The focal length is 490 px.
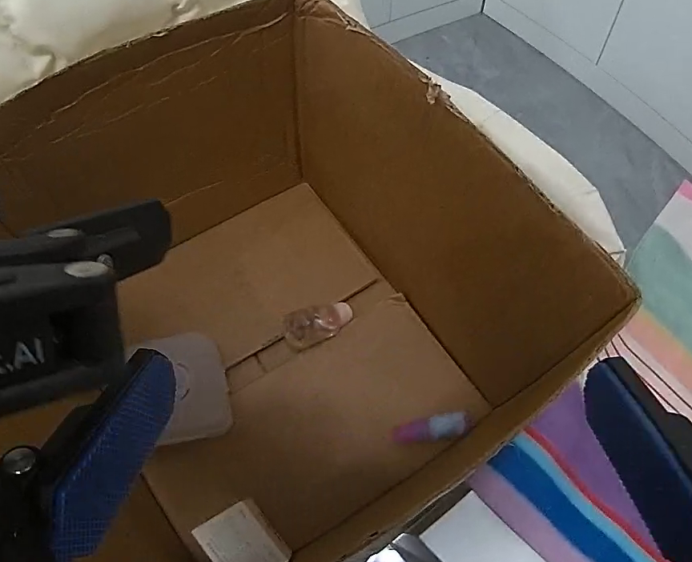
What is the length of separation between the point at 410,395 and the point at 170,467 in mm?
199

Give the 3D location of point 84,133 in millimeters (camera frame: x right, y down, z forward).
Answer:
(-188, -98, 304)

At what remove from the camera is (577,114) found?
112.2 centimetres

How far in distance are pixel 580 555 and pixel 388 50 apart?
364 mm

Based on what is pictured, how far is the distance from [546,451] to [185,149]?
1.182 ft

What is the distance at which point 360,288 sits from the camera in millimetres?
429

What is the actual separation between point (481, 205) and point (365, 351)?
0.597ft

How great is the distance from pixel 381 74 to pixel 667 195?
3.440 ft

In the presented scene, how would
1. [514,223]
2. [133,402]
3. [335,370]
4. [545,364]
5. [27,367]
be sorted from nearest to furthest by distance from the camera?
[27,367], [133,402], [514,223], [545,364], [335,370]

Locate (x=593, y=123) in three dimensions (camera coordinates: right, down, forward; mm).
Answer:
(637, -392, 1108)

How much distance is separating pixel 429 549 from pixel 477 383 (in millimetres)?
139

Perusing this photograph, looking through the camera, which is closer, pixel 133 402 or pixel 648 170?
pixel 133 402

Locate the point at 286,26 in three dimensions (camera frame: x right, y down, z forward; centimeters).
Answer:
(-4.6, -18.2, 32.2)

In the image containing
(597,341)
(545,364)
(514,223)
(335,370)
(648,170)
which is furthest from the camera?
(648,170)

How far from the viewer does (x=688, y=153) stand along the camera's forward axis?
3.291 feet

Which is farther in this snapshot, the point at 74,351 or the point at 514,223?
the point at 514,223

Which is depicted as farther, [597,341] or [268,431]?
[268,431]

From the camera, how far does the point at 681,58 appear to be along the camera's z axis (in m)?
0.870

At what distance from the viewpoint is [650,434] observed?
0.079m

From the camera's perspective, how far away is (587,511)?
11.93 inches

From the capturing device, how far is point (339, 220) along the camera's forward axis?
0.457 metres

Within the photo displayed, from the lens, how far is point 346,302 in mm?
426

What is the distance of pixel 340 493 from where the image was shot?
35.3 cm
